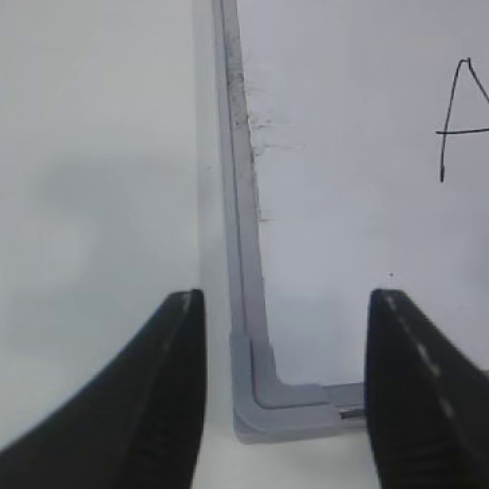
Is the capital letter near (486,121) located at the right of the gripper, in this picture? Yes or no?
Yes.

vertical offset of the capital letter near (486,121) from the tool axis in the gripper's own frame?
You'd move 1.8 inches down.

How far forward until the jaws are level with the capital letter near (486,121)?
Looks like 11.0 inches.

